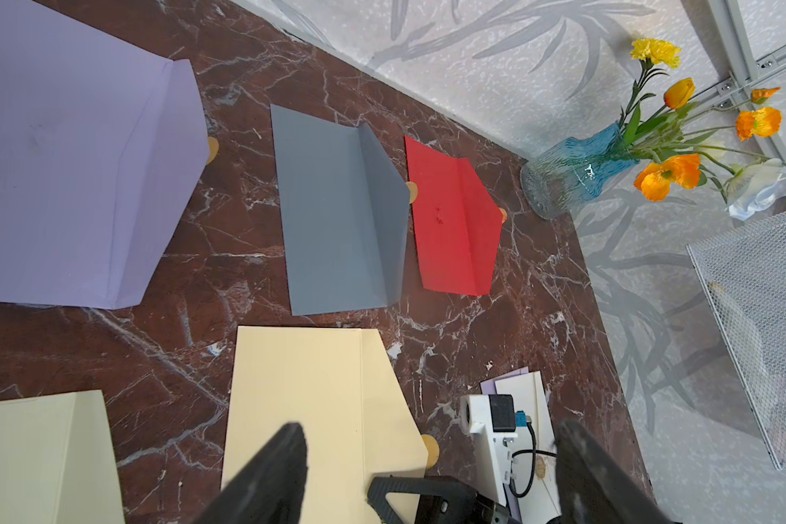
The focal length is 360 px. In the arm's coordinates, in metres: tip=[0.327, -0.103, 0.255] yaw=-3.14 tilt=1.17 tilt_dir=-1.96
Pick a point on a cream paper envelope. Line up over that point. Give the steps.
Cream paper envelope: pixel (314, 377)
Spot straight below the gripper: (203, 459)
Offset right in the image: about 0.071 m
Offset up in the image: about 0.061 m
Image right, in the arm's axes = (cos(yaw), sin(yaw)) = (cos(-3.14), sin(-3.14)) = (-1.000, -0.002)
Image up, in the arm's axes = (-sin(yaw), cos(yaw)) = (0.002, -1.000)
Move = offset right * image right + offset up * image up = 0.071 * (-1.000, -0.002) + 0.061 * (0.002, -1.000) = (-0.071, -0.061) m
Goal = tip + move = (0.327, -0.103) + (-0.071, -0.061) = (0.256, -0.164) m
Length of the move = sqrt((-0.071)^2 + (-0.061)^2) = 0.094 m
Already lined up (within 0.02 m)? 0.094 >= 0.02, so no
